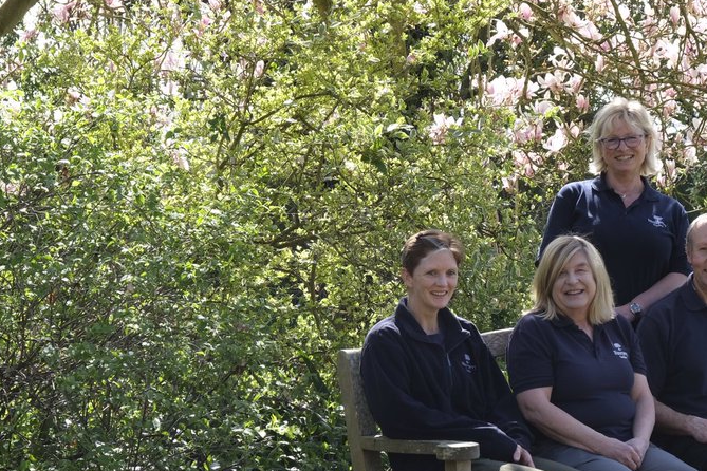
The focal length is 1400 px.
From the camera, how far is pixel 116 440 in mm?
4390

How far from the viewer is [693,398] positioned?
16.7ft

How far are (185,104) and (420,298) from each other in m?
1.75

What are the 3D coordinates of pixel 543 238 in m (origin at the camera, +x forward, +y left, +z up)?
(5.37, -0.73, -0.01)

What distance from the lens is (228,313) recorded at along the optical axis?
15.6 feet

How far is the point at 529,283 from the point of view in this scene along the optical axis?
6071 millimetres

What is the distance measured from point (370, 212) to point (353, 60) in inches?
27.8

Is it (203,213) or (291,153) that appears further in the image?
(291,153)

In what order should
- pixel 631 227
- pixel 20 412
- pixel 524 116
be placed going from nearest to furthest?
pixel 20 412
pixel 631 227
pixel 524 116

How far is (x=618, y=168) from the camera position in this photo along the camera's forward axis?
17.4 feet

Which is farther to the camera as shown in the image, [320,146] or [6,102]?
[320,146]

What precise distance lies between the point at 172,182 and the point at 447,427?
1.35 metres

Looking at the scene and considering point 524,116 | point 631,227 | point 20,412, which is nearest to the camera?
point 20,412

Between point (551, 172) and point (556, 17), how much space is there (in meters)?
1.10

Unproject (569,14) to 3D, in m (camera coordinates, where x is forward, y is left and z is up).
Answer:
(7.83, -1.21, 1.24)

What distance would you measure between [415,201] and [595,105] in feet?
14.8

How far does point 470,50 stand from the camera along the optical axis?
20.6 ft

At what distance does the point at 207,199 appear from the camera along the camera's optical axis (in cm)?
510

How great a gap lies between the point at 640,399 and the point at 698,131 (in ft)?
11.8

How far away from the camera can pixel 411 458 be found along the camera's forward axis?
15.4ft

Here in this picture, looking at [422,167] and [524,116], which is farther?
[524,116]

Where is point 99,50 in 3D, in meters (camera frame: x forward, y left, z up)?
(6.48, 1.15, 0.84)

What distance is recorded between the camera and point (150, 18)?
6.69m
